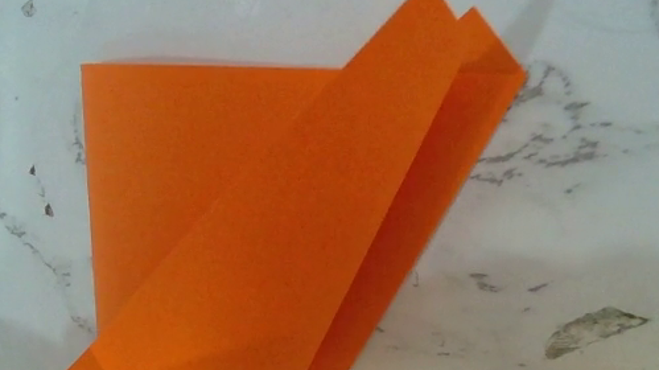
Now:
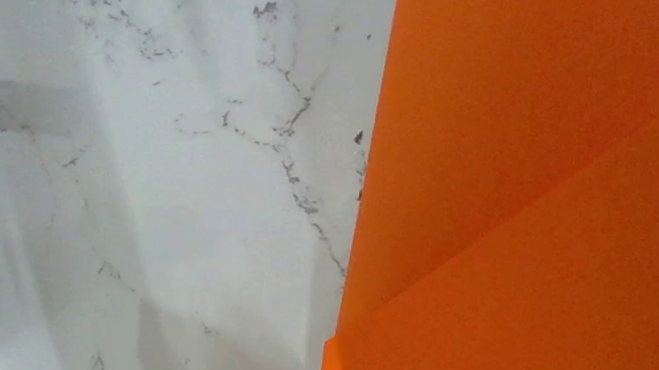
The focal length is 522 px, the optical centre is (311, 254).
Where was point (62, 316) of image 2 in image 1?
out of view
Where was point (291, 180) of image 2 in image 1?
[0, 216]
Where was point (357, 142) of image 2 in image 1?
[32, 173]
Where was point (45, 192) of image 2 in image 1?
out of view
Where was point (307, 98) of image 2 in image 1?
out of view
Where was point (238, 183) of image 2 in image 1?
out of view
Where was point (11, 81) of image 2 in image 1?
out of view
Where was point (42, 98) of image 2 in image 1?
out of view
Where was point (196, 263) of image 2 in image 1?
out of view
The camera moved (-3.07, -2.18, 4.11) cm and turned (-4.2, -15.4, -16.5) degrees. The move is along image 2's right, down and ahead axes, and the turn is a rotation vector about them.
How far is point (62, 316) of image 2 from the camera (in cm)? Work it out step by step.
Match in image 1: out of view, so can't triangulate
Depth by eye: about 19.8 cm
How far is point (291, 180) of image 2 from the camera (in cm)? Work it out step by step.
Match in image 1: (0, 216)
Lens distortion: small
Without the rotation = (0, 216) rotated by (4.2, 15.4, 16.5) degrees = (189, 124)
Disparity in x = 189 - 291 = -102 px
Pixels from centre = 189 - 311 = -122 px
Depth = (focal length * move right - pixels from centre * move ahead) / disparity = (522 * (-3.07) - (-122) * 4.11) / (-102) = (-1602.54 - (-501.42)) / (-102) = -1101.12 / (-102) = 10.8 cm
